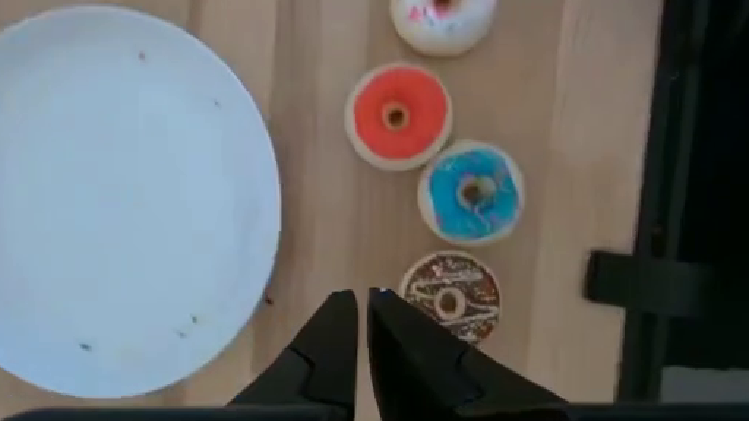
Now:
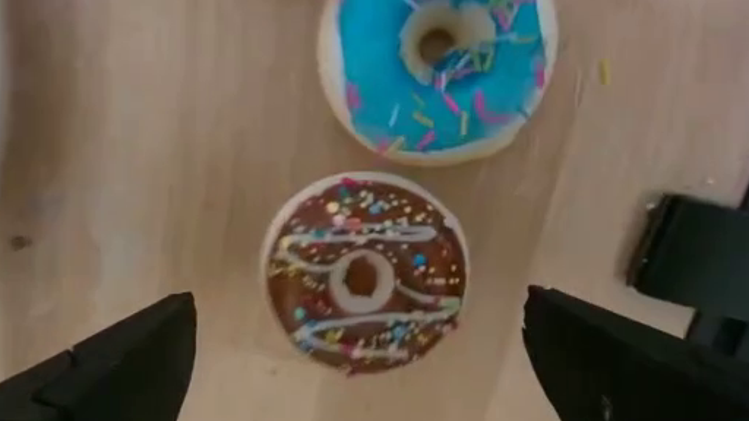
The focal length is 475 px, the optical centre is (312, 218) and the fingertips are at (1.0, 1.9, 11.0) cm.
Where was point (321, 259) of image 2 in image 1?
[431, 292]
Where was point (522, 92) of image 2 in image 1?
[512, 211]
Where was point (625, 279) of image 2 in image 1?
[584, 295]
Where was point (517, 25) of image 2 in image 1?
[504, 185]
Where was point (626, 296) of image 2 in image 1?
[586, 303]
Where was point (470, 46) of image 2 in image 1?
[486, 193]
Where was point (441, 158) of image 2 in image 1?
[480, 242]
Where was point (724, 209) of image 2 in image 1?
[625, 256]
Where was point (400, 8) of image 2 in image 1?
[455, 182]
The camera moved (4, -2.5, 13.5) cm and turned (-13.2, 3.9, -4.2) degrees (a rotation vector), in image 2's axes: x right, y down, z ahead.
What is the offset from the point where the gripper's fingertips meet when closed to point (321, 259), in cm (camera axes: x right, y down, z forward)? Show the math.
Match in image 1: (431, 292)
Lens distortion: small
Corrected for the turn = (431, 292) rotated by (13.2, -3.9, 4.2) degrees = (394, 189)
Shift in x = 394 - 321 = 73 px
Pixels from centre = 394 - 312 = 82 px
Depth = (focal length · move right - pixels from centre · move ahead) / shift = (475 · 4 - 82 · 13.5) / 73 = (1900 - 1107) / 73 = 793 / 73 = 10.9 cm
Right of the camera = (x - centre x) · depth / focal length = (321 - 312) · 10.9 / 475 = 0.2 cm
Down from the camera = (y - centre y) · depth / focal length = (259 - 218) · 10.9 / 475 = 0.9 cm
From the fingertips = (right, down, depth) - fingertips = (0.2, 0.9, 10.9) - (1.0, 1.9, 11.0) = (-0.8, -1.0, -0.1) cm
If I closed now, would that point be between the fingertips? yes
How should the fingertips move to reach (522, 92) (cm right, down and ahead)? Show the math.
Match in image 1: (512, 211)
Lens distortion: small, but there's too little parallax to triangulate reliably
Estimated depth ≈ 9.3 cm
Right of the camera = (x - centre x) · depth / focal length = (522 - 312) · 9.3 / 475 = 4.1 cm
Down from the camera = (y - centre y) · depth / focal length = (92 - 218) · 9.3 / 475 = -2.5 cm
From the fingertips = (right, down, depth) - fingertips = (4.1, -2.5, 9.3) - (1.0, 1.9, 11.0) = (3.1, -4.4, -1.7) cm
If I closed now, would that point be between the fingertips? no
